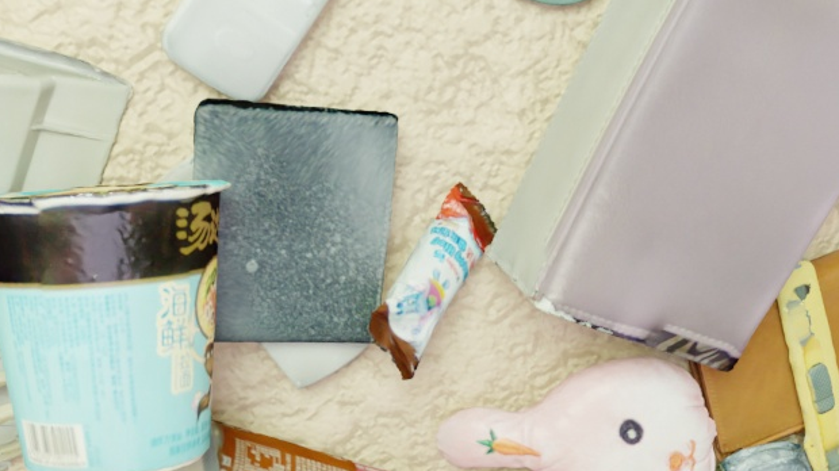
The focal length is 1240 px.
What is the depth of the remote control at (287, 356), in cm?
62.2
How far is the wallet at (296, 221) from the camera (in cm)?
59.7
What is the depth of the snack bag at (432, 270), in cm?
62.4
